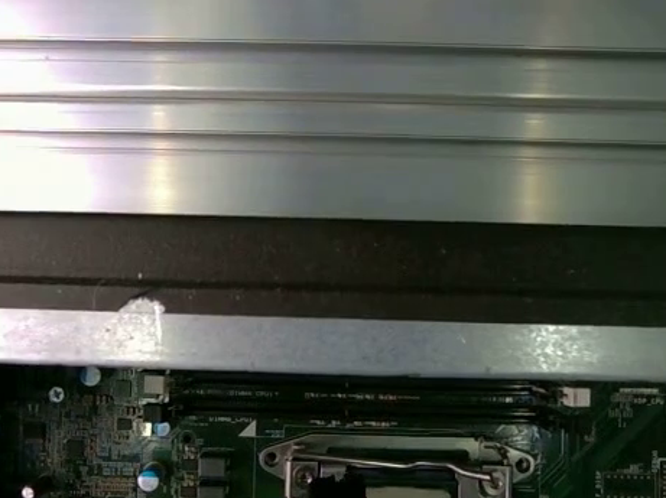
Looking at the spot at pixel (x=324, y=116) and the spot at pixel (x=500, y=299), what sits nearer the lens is the spot at pixel (x=500, y=299).
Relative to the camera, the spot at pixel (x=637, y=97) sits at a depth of 23.4 cm.
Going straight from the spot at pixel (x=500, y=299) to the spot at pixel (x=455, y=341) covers 0.7 cm.
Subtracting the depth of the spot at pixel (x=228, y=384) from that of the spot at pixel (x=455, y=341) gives -14.2 cm.
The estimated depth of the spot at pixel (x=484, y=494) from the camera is 21.0 cm.
